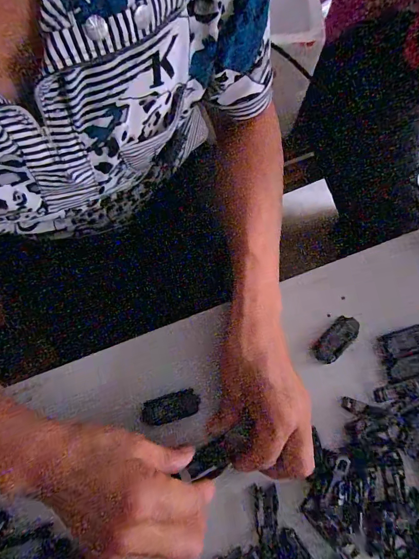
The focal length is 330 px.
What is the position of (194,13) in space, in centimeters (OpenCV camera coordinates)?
(-1.0, -17.6, 21.1)

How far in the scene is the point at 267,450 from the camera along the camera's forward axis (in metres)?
0.247

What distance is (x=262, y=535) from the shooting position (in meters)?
0.286

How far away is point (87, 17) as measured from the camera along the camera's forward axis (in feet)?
0.538

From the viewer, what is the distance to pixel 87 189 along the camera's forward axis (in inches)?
10.87

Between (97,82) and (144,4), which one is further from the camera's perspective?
(97,82)

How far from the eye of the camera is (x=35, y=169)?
235 mm

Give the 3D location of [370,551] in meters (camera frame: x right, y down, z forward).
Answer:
(0.131, 0.219, 0.273)

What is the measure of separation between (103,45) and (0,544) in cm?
37.7

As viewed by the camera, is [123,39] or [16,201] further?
[16,201]

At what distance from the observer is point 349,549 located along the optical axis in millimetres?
275

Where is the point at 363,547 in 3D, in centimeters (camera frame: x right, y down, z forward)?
(12.6, 21.7, 27.3)

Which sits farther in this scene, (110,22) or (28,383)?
(28,383)

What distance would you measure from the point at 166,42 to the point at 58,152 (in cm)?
10.5

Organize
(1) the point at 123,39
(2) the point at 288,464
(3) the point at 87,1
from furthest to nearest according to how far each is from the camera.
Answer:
(2) the point at 288,464 → (1) the point at 123,39 → (3) the point at 87,1

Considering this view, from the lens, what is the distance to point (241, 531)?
11.32 inches

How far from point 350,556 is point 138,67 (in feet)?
1.314

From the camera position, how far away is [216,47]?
236 mm

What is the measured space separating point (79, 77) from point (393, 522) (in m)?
0.406

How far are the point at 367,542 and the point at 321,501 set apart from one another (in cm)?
4.6

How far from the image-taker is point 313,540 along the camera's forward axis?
0.920ft

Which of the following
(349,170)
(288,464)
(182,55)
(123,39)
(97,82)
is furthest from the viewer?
(349,170)

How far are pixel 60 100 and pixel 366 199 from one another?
50.9 centimetres
